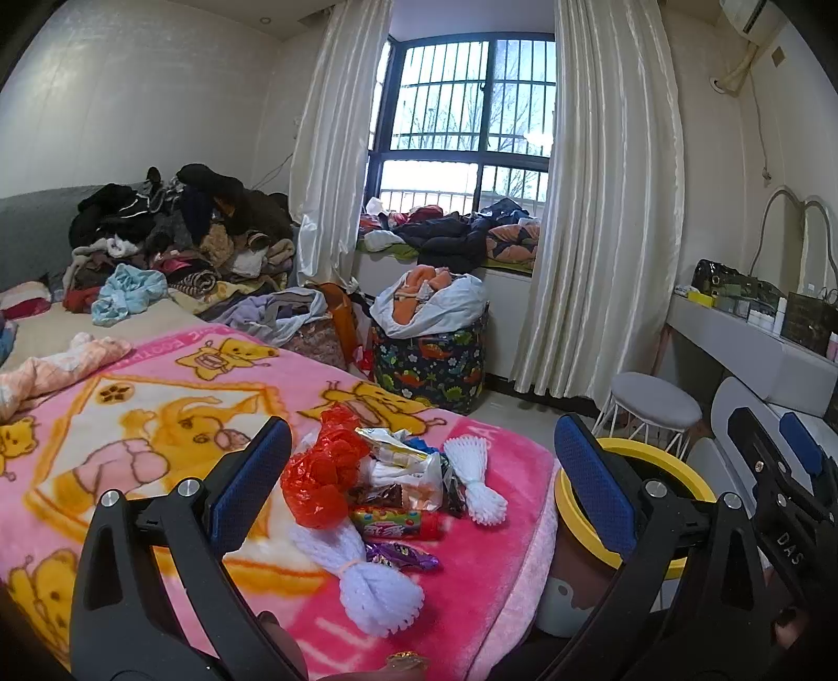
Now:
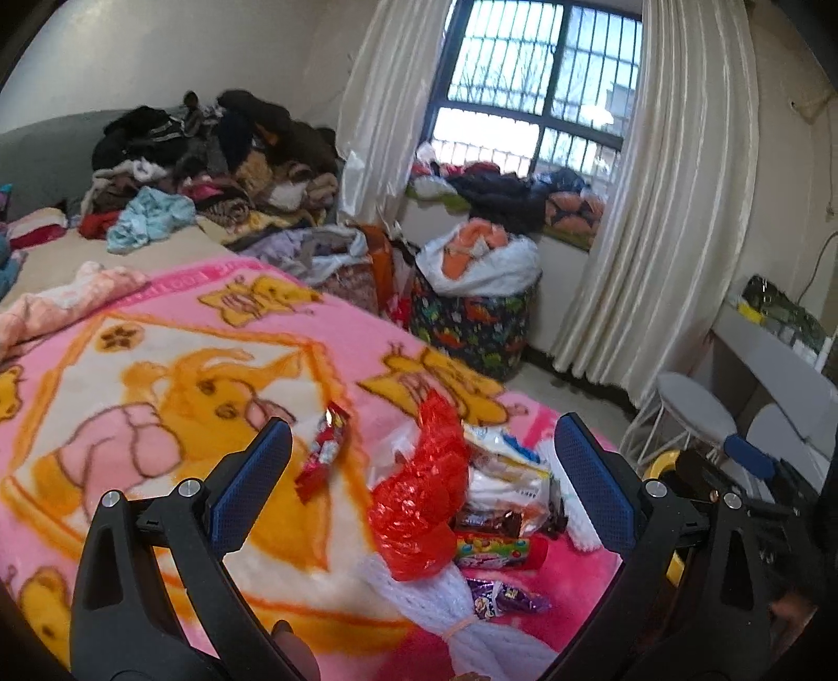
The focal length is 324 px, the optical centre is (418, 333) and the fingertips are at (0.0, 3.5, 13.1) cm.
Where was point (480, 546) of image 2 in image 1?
[378, 515]
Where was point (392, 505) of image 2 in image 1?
[292, 470]
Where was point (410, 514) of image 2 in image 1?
[302, 474]
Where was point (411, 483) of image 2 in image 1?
[307, 458]
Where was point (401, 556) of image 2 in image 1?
[298, 503]
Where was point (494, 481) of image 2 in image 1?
[392, 468]
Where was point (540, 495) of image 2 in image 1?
[427, 475]
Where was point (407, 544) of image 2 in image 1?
[301, 494]
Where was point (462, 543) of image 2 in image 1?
[363, 513]
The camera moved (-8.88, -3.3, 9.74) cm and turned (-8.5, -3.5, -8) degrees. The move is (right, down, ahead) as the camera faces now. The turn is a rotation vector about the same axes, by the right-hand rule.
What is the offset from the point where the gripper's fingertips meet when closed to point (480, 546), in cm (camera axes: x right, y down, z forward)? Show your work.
Same point in image 1: (378, 515)
Lens distortion: too large to triangulate
Estimated depth ≈ 20.2 cm
Right of the camera ≈ 4.7 cm
Down from the camera ≈ 16.1 cm
Offset = (right, down, depth) − fingertips = (4.7, 16.1, 20.2) − (0.0, 3.5, 13.1) = (4.7, 12.6, 7.1) cm
Is that point where the fingertips would close? no
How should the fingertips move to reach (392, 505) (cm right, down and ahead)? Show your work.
Same point in image 1: (292, 470)
Lens distortion: large, but it has little effect on this depth
Without the rotation = (292, 470) rotated by (8.5, 3.5, 8) degrees = (306, 398)
Parallax in y = 398 − 505 = -107 px
Pixels from centre = 398 − 333 = 65 px
Depth = (focal length × move down − pixels from centre × move ahead) ÷ parallax = (324 × (-3.3) − 65 × 9.74) ÷ (-107) = (-1069.2 − 633.1) ÷ (-107) = -1702.3 ÷ (-107) = 15.9 cm
Right of the camera ≈ -1.4 cm
Down from the camera ≈ 9.4 cm
Offset = (right, down, depth) − fingertips = (-1.4, 9.4, 15.9) − (0.0, 3.5, 13.1) = (-1.4, 5.9, 2.8) cm
Is that point where the fingertips would close? no
